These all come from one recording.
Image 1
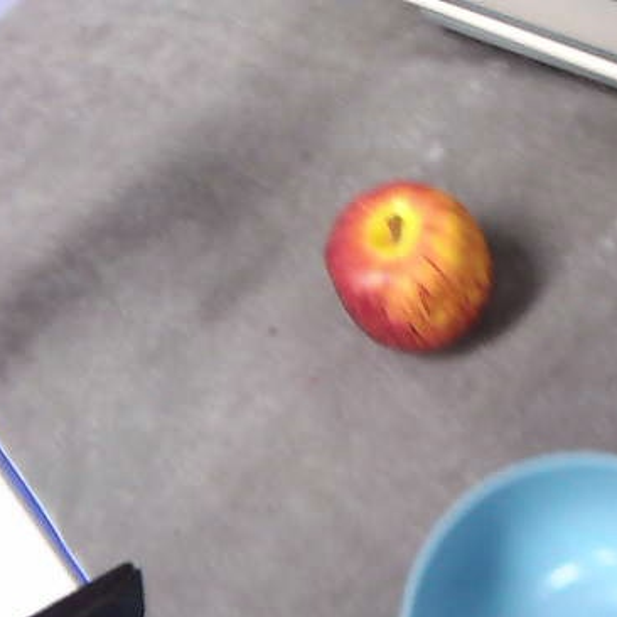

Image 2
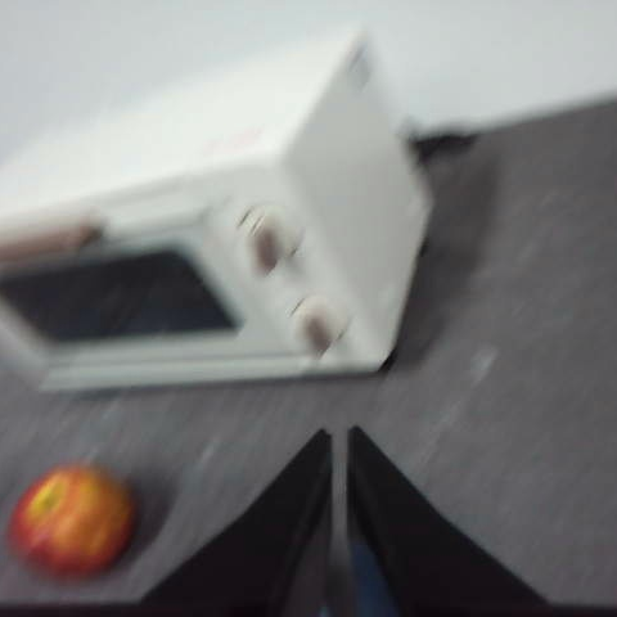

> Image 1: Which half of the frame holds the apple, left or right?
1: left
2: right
2
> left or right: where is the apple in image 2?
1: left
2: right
1
